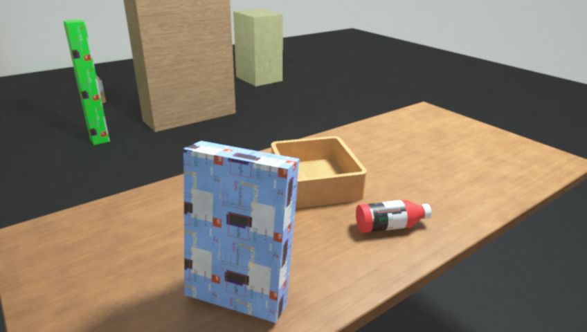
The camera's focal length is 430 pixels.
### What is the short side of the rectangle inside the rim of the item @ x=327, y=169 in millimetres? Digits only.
162

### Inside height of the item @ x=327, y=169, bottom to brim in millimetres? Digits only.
60

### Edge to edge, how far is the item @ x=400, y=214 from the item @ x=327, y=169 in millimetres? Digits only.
75

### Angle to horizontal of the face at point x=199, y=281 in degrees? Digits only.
80

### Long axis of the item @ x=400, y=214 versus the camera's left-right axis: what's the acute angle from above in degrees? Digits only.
12

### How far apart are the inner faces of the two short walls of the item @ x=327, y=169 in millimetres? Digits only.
182

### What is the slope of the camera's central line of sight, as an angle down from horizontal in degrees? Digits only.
28

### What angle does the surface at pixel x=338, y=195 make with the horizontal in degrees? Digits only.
90

